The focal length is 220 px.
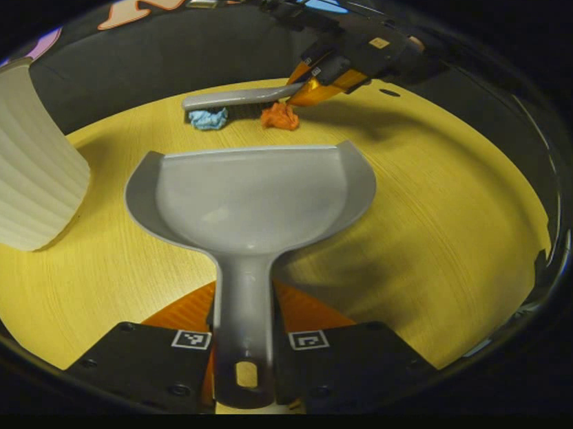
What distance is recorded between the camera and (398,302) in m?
0.14

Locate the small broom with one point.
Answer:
[241, 98]

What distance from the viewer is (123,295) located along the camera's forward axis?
5.13 inches

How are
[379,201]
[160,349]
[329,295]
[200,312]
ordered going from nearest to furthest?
1. [160,349]
2. [200,312]
3. [329,295]
4. [379,201]

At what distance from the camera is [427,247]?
0.570 feet

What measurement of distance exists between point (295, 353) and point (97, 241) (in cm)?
21.1

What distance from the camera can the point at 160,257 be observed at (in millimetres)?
156

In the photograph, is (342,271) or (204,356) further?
(342,271)

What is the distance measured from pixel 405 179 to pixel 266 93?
205 mm

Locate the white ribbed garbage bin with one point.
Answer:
[7, 170]

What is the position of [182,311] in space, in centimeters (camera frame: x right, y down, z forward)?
(-4.9, 5.5, 9.0)

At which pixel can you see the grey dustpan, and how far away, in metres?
[251,197], 0.194 metres

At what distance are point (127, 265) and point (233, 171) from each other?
143 millimetres

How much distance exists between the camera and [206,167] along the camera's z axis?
0.21m

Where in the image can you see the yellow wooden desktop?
(444, 232)

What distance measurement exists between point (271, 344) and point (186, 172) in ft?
0.63

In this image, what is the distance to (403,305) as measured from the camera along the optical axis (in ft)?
0.47

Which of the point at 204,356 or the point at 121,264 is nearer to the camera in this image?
the point at 204,356

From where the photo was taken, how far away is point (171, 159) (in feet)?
0.69

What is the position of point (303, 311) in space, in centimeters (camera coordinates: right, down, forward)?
(1.0, 5.4, 9.9)

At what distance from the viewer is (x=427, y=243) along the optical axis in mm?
177
